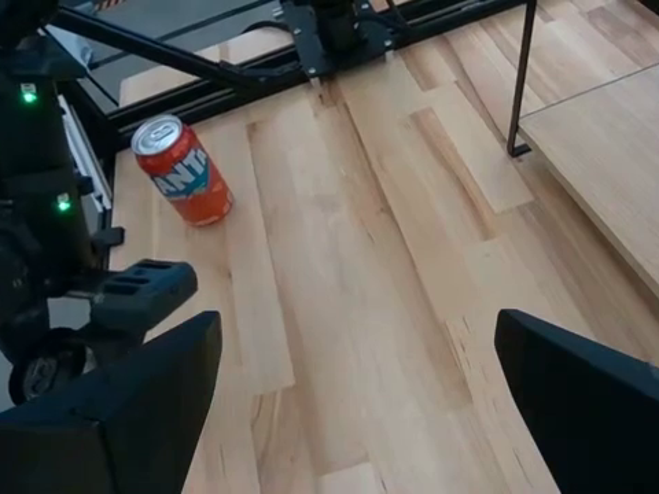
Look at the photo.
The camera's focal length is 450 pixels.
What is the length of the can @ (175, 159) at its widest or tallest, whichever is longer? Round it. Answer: The physical length of the can @ (175, 159) comes to roughly 13 cm.
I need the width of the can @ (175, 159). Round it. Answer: To fit around the can @ (175, 159), the fingers should spread 6 cm.
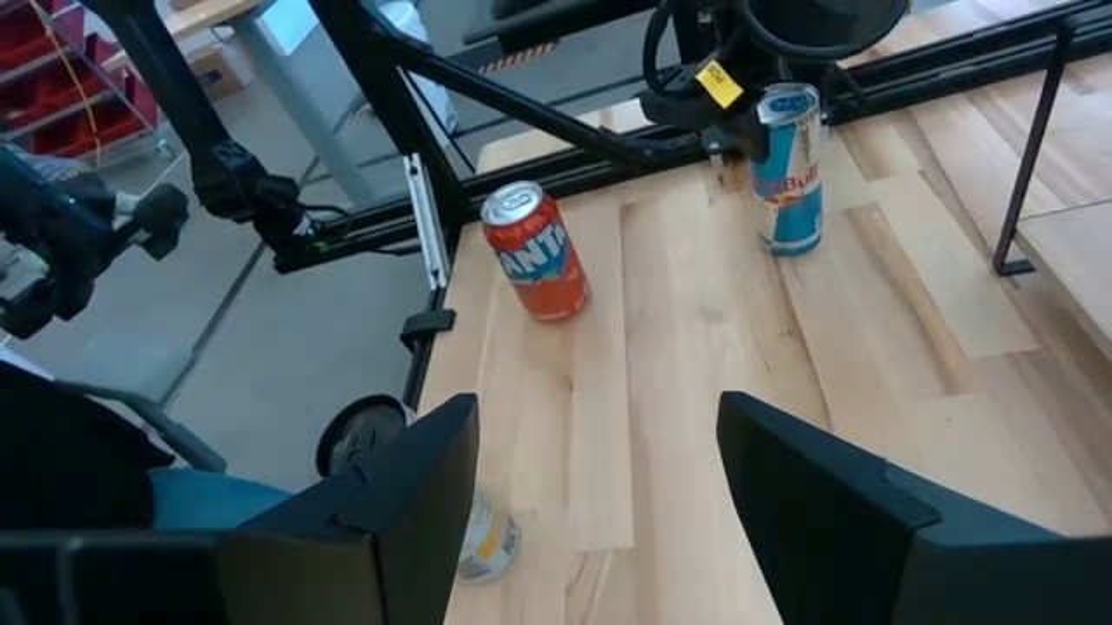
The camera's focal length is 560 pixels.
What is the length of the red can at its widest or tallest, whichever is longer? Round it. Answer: The physical length of the red can comes to roughly 13 cm.
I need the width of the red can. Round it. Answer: To fit around the red can, the fingers should spread 6 cm.
